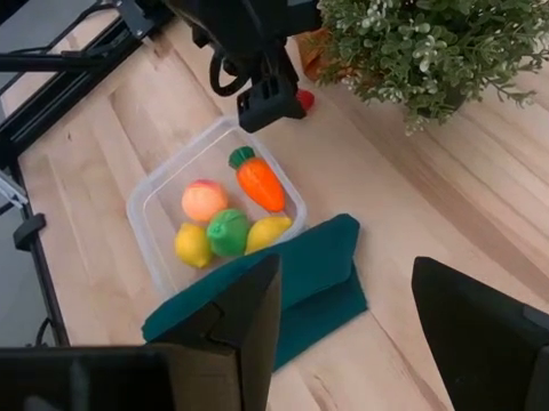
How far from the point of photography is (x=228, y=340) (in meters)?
0.061

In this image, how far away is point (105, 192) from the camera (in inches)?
22.03

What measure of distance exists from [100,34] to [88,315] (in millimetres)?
476

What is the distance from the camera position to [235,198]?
1.501 feet

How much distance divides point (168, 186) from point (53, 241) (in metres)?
0.239

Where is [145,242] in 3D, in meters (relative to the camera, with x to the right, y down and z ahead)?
(-0.138, 0.040, 0.418)

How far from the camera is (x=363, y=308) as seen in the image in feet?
1.137

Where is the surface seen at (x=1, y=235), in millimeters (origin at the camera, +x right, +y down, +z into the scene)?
(-429, 48, 627)

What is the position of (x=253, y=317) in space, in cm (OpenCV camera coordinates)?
(-0.4, 2.1, 6.9)

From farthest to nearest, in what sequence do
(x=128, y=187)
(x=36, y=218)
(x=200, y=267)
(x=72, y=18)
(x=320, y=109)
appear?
(x=72, y=18) > (x=36, y=218) > (x=128, y=187) > (x=320, y=109) > (x=200, y=267)

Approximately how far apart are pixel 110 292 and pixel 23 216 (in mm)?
241

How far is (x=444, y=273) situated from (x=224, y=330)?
0.186 feet

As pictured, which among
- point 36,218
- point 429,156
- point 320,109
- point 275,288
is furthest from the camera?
point 36,218

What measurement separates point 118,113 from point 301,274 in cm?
45.2

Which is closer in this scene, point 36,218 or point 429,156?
point 429,156

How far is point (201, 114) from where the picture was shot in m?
0.534

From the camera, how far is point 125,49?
0.645 m

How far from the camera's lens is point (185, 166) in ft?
1.464

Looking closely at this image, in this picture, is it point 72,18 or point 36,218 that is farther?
point 72,18

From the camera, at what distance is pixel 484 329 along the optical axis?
0.226 ft

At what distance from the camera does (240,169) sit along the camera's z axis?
0.420m

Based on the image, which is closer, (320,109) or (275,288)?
(275,288)

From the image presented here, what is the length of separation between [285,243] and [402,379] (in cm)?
15.8
